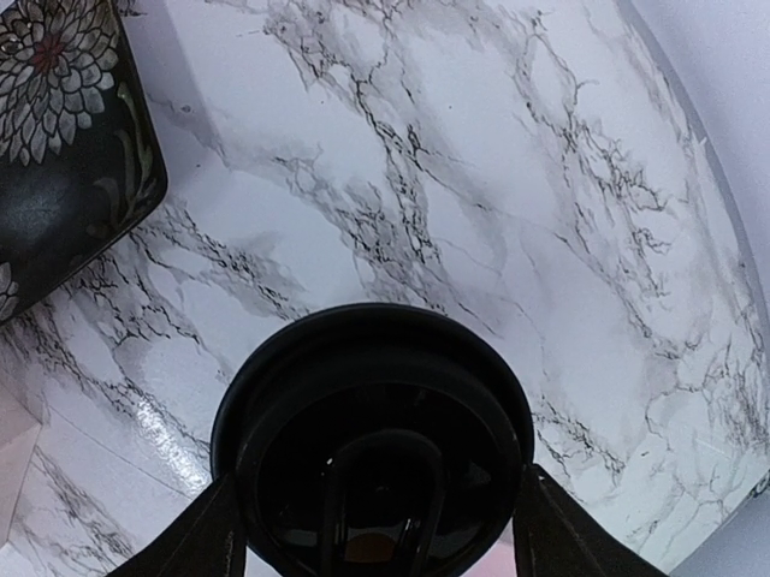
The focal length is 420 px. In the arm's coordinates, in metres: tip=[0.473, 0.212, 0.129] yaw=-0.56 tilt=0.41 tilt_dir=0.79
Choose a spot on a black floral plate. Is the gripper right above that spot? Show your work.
Black floral plate: at (81, 161)
Going straight down, the gripper lands at: (379, 495)
Gap right in the picture ≈ -0.149 m
Gap up in the picture ≈ 0.115 m
Picture right, in the arm's axes = (cos(yaw), sin(yaw)) = (cos(-0.56), sin(-0.56)) = (0.847, -0.531)
Picture up, in the arm's axes = (-sin(yaw), cos(yaw)) = (0.531, 0.847)
Move = gap right * picture right + gap up * picture up = -0.149 * (0.847, -0.531) + 0.115 * (0.531, 0.847) = (-0.065, 0.177) m
Goal = tip + move = (0.473, 0.212) + (-0.065, 0.177) = (0.408, 0.389) m
Length of the move = sqrt((-0.065)^2 + 0.177^2) = 0.189 m
Lined up (within 0.02 m)? 0.189 >= 0.02, so no
